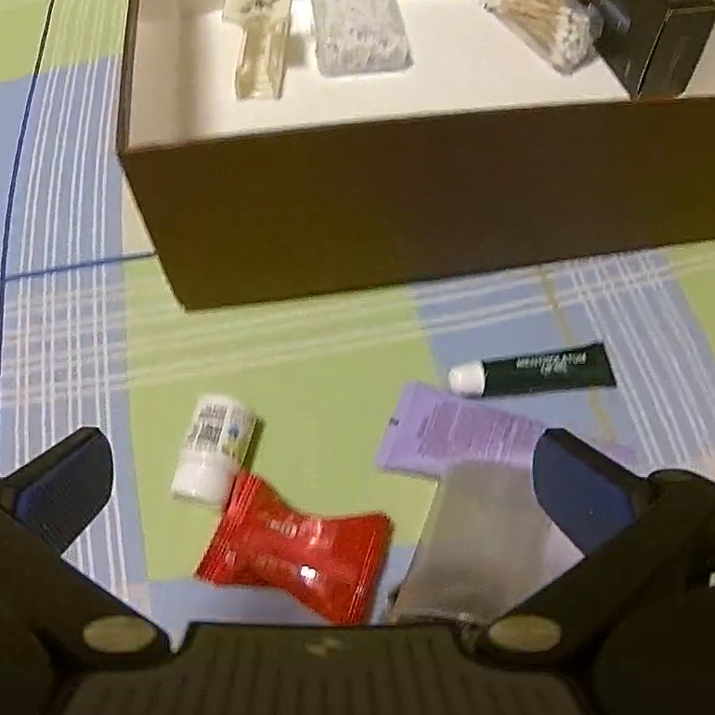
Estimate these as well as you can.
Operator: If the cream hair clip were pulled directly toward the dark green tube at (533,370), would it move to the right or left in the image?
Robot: Right
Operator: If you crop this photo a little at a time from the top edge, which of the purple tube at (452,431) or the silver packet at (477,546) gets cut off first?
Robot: The purple tube
